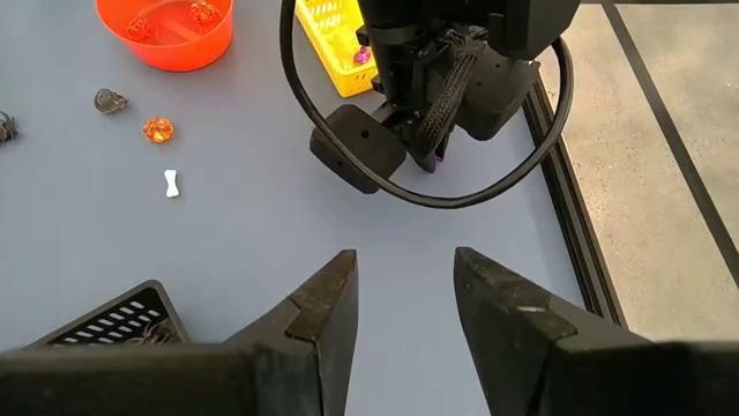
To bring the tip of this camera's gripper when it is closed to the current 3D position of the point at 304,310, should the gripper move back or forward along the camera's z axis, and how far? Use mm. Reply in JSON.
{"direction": "back", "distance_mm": 39}

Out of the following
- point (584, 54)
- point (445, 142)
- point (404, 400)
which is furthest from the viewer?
point (584, 54)

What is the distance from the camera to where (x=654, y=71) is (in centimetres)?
161.3

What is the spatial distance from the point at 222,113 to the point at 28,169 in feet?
0.544

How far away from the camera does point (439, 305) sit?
32.2 cm

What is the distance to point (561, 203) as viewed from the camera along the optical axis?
1.175 ft

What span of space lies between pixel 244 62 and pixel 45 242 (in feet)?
0.770

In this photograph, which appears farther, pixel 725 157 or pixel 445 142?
pixel 725 157

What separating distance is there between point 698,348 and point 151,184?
14.36 inches

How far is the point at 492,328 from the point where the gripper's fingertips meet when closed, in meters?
0.035

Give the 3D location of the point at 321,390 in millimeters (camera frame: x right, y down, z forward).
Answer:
(-8, 31, 64)

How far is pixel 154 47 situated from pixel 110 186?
4.96 inches

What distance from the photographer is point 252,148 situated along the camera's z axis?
13.83 inches

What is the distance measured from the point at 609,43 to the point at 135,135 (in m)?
1.934

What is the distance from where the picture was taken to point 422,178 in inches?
14.21

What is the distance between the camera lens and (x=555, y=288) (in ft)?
1.113

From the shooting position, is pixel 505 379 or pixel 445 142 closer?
pixel 505 379

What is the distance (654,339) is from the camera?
1.170 m

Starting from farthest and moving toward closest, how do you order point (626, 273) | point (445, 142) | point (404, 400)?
point (626, 273)
point (445, 142)
point (404, 400)

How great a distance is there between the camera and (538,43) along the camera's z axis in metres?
0.184

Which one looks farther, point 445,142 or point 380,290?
point 445,142

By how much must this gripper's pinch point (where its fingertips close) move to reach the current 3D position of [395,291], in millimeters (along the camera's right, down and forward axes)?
(14, 53, 212)

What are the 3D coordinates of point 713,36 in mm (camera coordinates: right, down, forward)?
(1617, -793, 1747)

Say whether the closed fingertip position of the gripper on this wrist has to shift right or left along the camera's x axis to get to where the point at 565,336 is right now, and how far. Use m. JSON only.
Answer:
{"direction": "right", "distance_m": 0.021}

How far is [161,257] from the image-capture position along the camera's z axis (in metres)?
0.306

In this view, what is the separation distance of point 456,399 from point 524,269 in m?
0.128

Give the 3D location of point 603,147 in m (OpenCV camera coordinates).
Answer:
(0.898, -0.225, 1.420)
